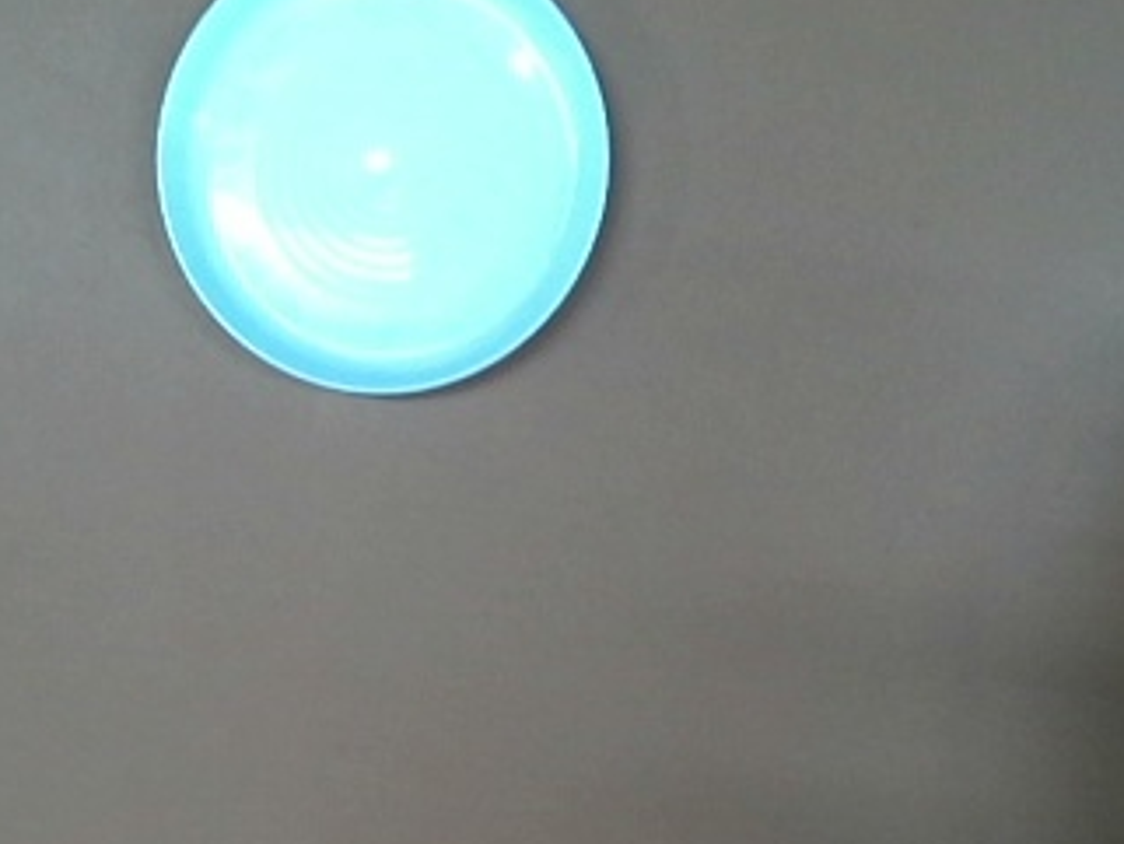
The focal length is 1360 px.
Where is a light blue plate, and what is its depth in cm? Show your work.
Pixel: (383, 152)
Opposite edges: (159, 159), (607, 159)
Apparent span = 607 - 159 = 448 px
Actual span ≈ 18.3 cm
Distance from the camera = focal length * actual span / apparent span = 1360 * 18.3 / 448 = 55.6 cm
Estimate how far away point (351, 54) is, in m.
0.553
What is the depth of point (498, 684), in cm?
59.6
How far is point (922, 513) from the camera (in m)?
0.574
